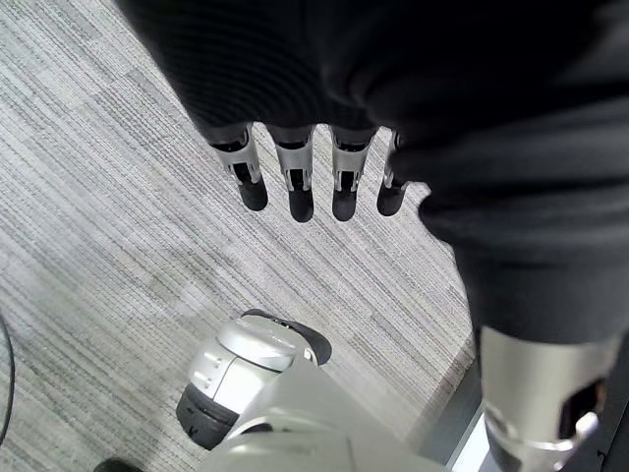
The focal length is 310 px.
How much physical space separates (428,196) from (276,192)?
1.800 feet

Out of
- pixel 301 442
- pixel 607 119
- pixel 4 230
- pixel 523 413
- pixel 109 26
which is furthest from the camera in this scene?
pixel 109 26

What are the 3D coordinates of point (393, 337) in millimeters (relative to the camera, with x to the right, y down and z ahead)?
(146, 170, 623)

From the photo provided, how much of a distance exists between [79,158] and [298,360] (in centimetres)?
54.0

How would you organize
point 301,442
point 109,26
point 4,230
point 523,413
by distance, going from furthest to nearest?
point 109,26, point 4,230, point 301,442, point 523,413

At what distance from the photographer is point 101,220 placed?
0.530 m

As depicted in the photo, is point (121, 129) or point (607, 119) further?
point (121, 129)

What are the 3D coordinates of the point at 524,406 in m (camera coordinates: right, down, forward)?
(0.046, 0.034, 0.069)

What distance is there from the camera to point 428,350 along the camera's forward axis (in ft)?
2.097

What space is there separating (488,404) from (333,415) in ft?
0.357

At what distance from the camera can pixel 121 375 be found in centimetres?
52.0

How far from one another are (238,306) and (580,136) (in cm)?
56.5

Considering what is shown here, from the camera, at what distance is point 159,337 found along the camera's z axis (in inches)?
21.06

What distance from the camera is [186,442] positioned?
536 mm

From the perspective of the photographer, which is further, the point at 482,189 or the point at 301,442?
the point at 301,442

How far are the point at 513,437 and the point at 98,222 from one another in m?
0.631

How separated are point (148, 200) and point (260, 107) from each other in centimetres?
55.1

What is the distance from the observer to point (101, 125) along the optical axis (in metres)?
0.542

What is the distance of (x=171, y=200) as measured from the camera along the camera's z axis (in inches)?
21.84

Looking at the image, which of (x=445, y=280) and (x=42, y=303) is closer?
(x=42, y=303)

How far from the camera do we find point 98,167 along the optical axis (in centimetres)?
53.6

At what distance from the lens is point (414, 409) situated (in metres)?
0.623

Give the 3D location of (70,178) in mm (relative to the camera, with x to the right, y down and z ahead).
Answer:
(-428, -128, 526)
